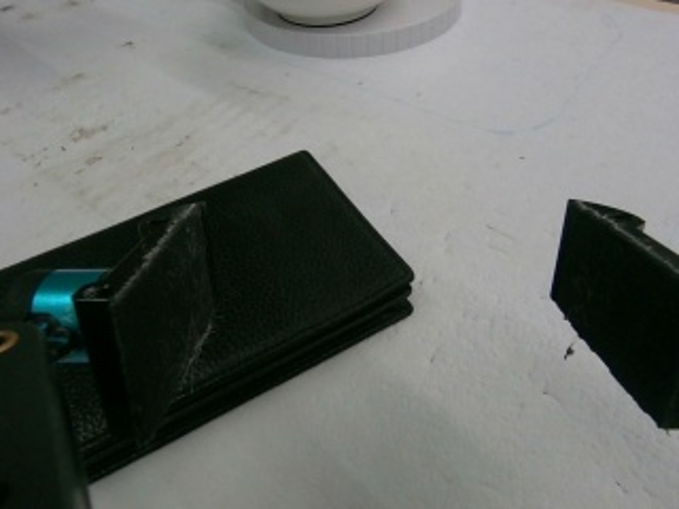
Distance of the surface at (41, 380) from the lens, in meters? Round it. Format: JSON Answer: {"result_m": 0.06}
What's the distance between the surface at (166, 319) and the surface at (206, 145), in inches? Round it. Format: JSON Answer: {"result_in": 7}
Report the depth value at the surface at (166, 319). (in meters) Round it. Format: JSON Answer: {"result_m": 0.09}
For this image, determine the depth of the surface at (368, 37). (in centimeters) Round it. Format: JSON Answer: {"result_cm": 30}
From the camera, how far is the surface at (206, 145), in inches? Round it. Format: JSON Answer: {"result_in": 10}
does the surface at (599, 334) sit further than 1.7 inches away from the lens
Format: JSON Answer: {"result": true}
